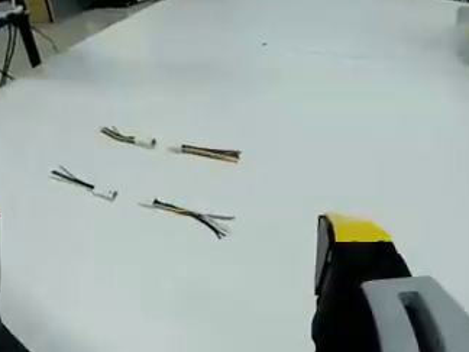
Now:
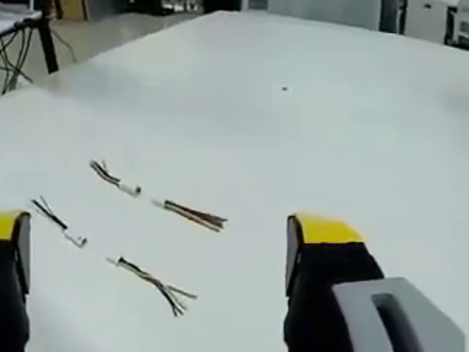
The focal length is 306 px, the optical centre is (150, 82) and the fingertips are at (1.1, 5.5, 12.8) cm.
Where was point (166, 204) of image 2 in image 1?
[183, 148]
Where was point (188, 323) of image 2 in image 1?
[233, 242]
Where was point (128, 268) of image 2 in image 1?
[163, 208]
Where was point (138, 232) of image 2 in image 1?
[162, 176]
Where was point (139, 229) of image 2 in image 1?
[163, 174]
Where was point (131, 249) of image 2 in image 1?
[160, 192]
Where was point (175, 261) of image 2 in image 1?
[205, 193]
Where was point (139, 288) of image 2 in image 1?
[178, 222]
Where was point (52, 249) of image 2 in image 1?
[84, 206]
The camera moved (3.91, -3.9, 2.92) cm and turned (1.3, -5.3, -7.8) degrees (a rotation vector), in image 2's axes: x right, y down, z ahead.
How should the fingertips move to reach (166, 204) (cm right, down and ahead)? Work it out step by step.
Match in image 1: (183, 148)
Lens distortion: too large to triangulate
Depth by eye ≈ 30.4 cm
Right of the camera ≈ 1.7 cm
Down from the camera ≈ 12.8 cm
From the fingertips = (right, down, depth) - fingertips = (1.7, 12.8, 30.4) - (1.1, 5.5, 12.8) = (0.6, 7.3, 17.6) cm
Between the fingers? no
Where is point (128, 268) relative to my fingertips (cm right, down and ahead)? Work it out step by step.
Match in image 1: (163, 208)
Lens distortion: too large to triangulate
Depth by eye ≈ 23.3 cm
Right of the camera ≈ -2.0 cm
Down from the camera ≈ 16.4 cm
From the fingertips = (right, down, depth) - fingertips = (-2.0, 16.4, 23.3) - (1.1, 5.5, 12.8) = (-3.1, 10.9, 10.5) cm
Between the fingers? no
